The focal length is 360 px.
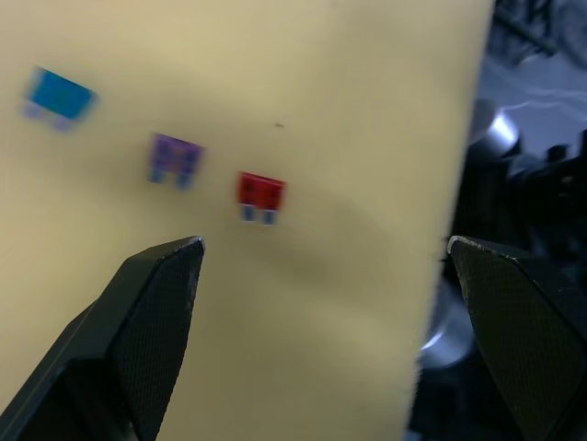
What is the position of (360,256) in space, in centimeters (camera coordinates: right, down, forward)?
(2.8, 1.5, 15.2)

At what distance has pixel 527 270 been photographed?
72mm

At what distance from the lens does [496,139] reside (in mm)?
359

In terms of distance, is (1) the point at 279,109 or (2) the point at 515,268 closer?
(2) the point at 515,268

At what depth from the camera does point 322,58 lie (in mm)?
179

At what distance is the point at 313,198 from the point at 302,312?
48 mm

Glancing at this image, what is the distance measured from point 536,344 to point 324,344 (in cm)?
7.8

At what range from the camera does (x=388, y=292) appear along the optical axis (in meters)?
0.151

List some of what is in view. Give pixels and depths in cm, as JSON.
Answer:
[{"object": "red fuse", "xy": [258, 194], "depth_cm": 14.6}]

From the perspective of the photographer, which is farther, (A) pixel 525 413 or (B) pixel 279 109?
(B) pixel 279 109

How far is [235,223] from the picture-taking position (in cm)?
13.9

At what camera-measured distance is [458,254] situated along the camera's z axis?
99mm

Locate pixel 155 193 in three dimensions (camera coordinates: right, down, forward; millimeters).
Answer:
(-51, -10, 134)

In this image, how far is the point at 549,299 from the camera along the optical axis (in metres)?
0.066

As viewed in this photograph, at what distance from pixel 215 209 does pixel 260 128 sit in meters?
0.043

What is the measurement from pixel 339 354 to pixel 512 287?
0.076m

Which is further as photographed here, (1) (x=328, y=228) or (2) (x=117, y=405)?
(1) (x=328, y=228)

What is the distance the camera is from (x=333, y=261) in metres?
0.147
